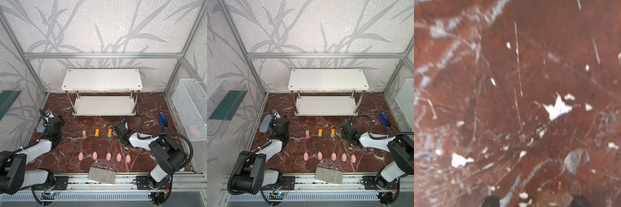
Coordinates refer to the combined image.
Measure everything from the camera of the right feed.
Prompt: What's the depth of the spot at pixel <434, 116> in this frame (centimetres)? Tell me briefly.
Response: The camera is 13.1 cm from the spot at pixel <434, 116>.

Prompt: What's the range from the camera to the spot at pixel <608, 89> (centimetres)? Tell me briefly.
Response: About 13.0 cm from the camera.

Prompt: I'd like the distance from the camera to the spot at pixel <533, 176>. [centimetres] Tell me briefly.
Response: The camera is 12.8 cm from the spot at pixel <533, 176>.

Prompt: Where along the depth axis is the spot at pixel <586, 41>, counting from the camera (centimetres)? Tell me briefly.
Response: Its depth is about 13.2 cm.

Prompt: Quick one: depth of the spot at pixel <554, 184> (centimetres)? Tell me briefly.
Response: I'd estimate 12.7 cm.

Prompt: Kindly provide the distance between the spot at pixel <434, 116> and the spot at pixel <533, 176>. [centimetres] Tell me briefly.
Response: My estimate is 5.2 cm.

